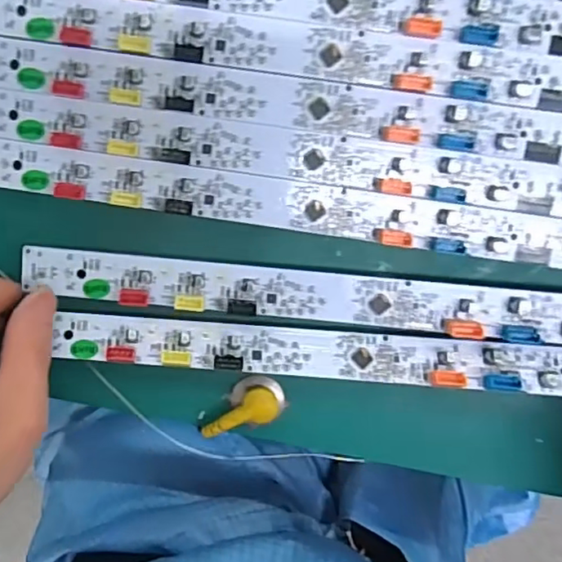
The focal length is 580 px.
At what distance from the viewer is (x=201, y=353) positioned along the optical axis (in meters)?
0.258

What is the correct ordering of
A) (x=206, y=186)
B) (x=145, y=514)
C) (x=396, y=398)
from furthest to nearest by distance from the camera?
(x=145, y=514)
(x=396, y=398)
(x=206, y=186)

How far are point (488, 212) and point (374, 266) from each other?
5.1 centimetres

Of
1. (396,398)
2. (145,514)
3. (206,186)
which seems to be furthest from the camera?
(145,514)

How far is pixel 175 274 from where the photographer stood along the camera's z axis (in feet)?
0.834

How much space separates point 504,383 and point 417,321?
4.5 cm

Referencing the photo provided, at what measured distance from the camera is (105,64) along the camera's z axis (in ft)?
0.772

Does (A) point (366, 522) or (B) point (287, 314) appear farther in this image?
(A) point (366, 522)

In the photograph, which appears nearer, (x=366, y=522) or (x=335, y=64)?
(x=335, y=64)

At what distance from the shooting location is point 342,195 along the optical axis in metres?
0.260

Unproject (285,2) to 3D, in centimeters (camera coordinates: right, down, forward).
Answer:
(0.0, -11.6, 24.3)

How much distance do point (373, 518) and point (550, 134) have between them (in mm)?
270

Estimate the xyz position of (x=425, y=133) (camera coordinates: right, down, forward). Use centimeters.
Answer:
(5.9, -6.3, 26.3)

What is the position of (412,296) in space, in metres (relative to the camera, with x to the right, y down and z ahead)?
(0.053, 0.007, 0.266)

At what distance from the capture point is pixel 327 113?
0.253 meters

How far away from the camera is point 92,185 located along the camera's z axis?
242 millimetres

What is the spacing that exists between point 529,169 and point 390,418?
149mm

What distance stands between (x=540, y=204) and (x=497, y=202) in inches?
0.75

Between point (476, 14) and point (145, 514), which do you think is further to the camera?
point (145, 514)

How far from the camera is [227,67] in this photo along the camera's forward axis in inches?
9.62

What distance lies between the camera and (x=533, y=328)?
10.67 inches

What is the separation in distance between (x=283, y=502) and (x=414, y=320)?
198 millimetres

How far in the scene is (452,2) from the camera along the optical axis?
0.252 meters
